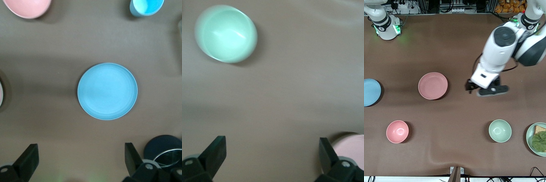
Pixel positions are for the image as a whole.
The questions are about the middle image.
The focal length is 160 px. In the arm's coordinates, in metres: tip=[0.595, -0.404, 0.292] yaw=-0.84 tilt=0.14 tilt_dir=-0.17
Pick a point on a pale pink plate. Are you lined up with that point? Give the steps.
Pale pink plate: at (363, 151)
Where the gripper would land: (267, 107)
Gap right in the picture ≈ 0.279 m
Gap up in the picture ≈ -0.138 m
Picture right, in the arm's axes = (cos(yaw), sin(yaw)) = (cos(-0.84), sin(-0.84)) = (0.667, -0.745)
Picture up, in the arm's axes = (-sin(yaw), cos(yaw)) = (0.745, 0.667)
Move = gap right × picture right + gap up × picture up = 0.279 × (0.667, -0.745) + (-0.138) × (0.745, 0.667) = (0.083, -0.300) m
Goal = tip + move = (0.595, -0.404) + (0.083, -0.300) = (0.678, -0.704) m
Distance to move = √(0.083² + (-0.300)²) = 0.311 m
Lined up (within 0.02 m)? 0.311 ≥ 0.02, so no
